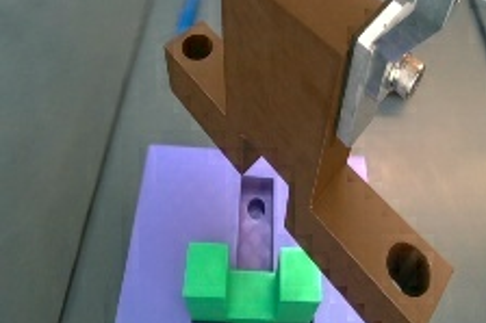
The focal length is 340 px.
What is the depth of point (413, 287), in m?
0.174
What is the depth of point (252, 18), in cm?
14.3
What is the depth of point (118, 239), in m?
0.365
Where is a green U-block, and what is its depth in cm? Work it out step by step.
Location: (213, 293)
Opposite edges: (183, 284), (322, 292)
Apparent span = sqrt((322 - 183)**2 + (292 - 284)**2) = 139 px
True span ~ 10.1 cm
Depth = focal length * true span / apparent span = 340 * 10.1 / 139 = 24.7 cm
